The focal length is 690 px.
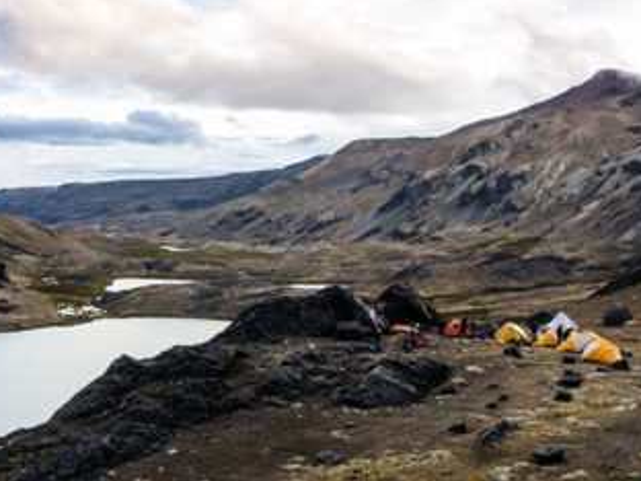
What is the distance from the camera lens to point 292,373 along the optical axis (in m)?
52.7

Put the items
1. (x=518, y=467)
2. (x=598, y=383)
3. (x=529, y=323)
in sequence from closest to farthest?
(x=518, y=467) < (x=598, y=383) < (x=529, y=323)

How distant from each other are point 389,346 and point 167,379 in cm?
2052

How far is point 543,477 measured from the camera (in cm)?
3152

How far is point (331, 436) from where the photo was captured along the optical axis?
44.2m

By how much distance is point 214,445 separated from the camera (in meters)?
44.0

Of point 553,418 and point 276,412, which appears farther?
point 276,412

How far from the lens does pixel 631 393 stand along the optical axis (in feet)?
143

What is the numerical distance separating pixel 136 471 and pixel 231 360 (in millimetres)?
14579

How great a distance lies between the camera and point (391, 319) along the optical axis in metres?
75.5

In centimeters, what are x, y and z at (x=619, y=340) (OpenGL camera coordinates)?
(2477, -853, -6747)

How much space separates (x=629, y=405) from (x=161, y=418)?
88.2ft

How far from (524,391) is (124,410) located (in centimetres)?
2602

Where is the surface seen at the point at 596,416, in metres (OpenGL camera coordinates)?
(13.33, -8.82, -39.36)

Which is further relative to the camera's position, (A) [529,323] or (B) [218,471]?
(A) [529,323]

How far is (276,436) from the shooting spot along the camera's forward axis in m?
45.1

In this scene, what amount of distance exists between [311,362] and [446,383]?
10.1 metres

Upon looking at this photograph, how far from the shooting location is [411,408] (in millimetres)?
47606

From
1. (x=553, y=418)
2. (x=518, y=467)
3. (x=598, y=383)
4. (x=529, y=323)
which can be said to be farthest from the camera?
(x=529, y=323)

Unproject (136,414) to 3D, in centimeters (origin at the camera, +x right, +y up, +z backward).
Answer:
(-1250, -1185, -4578)

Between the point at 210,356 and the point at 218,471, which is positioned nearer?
the point at 218,471

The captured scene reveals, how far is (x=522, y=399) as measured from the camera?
45.8 m

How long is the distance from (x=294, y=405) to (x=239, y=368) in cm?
671
